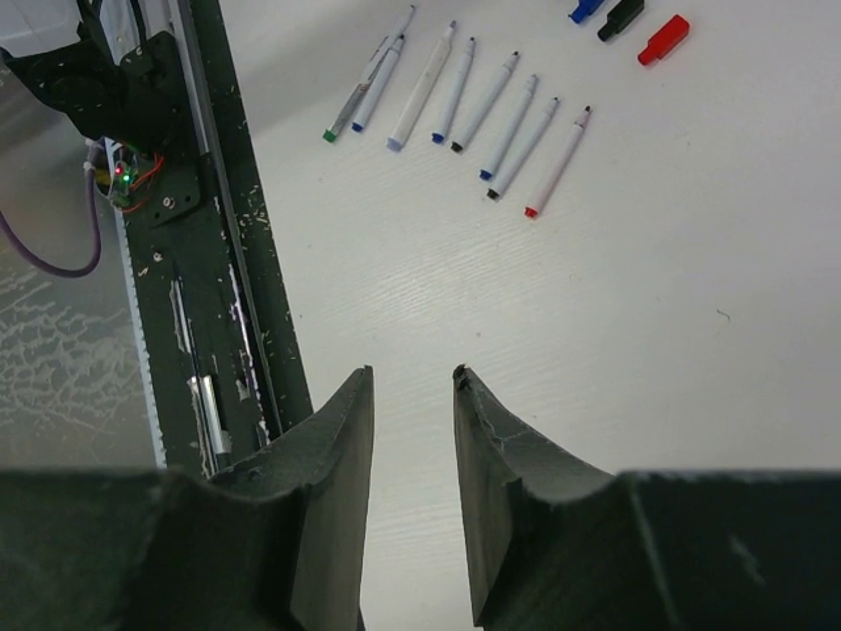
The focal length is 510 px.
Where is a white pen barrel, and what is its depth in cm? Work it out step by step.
Location: (527, 95)
Edge pixels: (485, 179), (536, 78)
Span in pixels = √((536 - 485)² + (179 - 78)²) = 113 px
Physical span ≈ 8.3 cm
Distance = focal length × physical span / span in pixels = 510 × 8.3 / 113 = 37.5 cm
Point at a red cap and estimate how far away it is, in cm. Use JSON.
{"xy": [673, 33], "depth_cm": 33.8}
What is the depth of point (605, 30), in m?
0.356
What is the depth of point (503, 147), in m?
0.378
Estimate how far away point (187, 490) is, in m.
0.035
